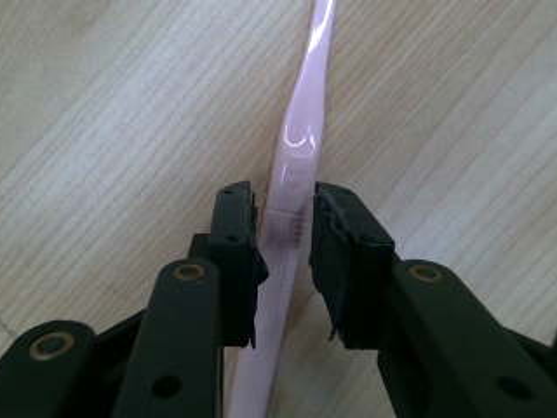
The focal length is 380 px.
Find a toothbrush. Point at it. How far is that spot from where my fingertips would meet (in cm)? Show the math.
Where the fingertips would meet: pixel (279, 215), depth ~ 11.2 cm
Toothbrush: pixel (300, 134), depth ~ 10.9 cm
Forward = object depth - fingertip depth = 10.9 - 11.2 = -0.3 cm
Right of the fingertips ~ 0.6 cm
Down from the fingertips ~ -2.3 cm
Total distance = sqrt(forward**2 + right**2 + down**2) = sqrt((-0.3)**2 + 0.6**2 + (-2.3)**2) = 2.4 cm
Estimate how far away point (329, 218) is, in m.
0.085
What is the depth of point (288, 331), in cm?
12.3
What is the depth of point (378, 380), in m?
0.130
